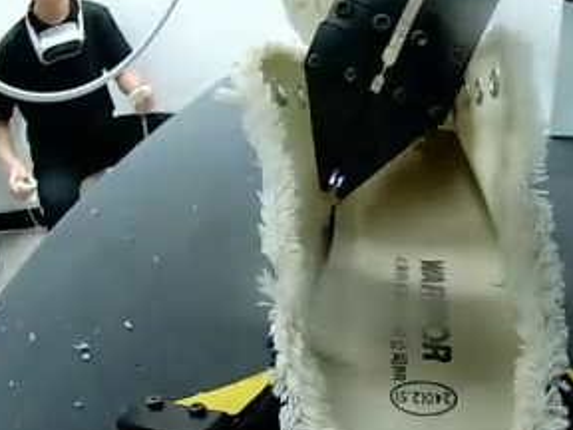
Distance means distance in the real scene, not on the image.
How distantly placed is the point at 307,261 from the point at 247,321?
0.07 meters

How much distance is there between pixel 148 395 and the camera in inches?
5.62

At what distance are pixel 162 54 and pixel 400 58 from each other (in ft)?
5.61

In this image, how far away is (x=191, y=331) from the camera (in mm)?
169

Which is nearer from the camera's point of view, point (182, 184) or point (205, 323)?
point (205, 323)

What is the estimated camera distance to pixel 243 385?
10.3 centimetres

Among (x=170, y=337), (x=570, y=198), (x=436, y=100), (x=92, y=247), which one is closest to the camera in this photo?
(x=436, y=100)

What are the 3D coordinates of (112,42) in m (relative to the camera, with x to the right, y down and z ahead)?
(-0.610, -0.543, 1.223)

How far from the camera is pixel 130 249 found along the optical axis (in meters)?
0.23

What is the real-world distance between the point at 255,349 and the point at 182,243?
0.10 metres

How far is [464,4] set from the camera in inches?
3.99

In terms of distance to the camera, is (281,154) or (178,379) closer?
(281,154)

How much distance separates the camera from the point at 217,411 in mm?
86

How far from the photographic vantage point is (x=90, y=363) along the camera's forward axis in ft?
0.53

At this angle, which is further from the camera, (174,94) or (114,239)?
(174,94)

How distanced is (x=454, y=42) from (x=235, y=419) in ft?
0.37

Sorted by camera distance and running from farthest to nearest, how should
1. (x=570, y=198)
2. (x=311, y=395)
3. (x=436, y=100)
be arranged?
(x=570, y=198)
(x=436, y=100)
(x=311, y=395)

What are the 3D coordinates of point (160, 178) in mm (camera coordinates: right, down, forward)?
(-101, -28, 321)

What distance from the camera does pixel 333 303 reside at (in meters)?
0.12

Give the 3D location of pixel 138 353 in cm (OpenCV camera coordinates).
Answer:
(-6.5, 5.4, 16.2)

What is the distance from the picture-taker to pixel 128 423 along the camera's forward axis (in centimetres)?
7.9

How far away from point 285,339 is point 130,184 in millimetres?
266

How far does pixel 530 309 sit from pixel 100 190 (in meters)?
0.33
